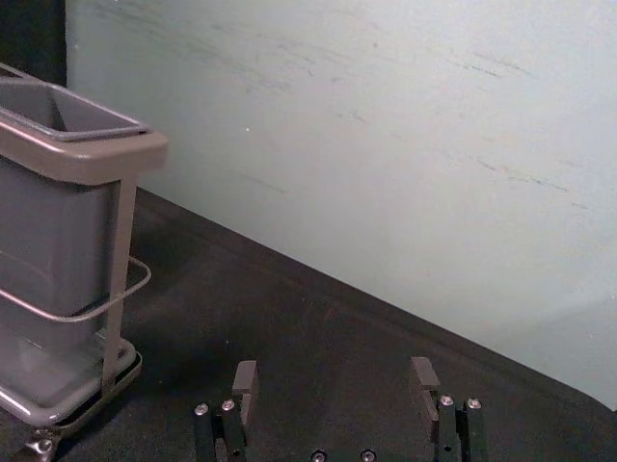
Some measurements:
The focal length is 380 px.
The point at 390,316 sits 0.402 m from the camera.
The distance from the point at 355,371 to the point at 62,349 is 0.215 m.
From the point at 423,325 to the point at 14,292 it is 0.354 m.
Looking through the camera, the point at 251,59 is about 0.674 m away.
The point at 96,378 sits 0.220 m from the camera.
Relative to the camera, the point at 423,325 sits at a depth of 0.405 m.
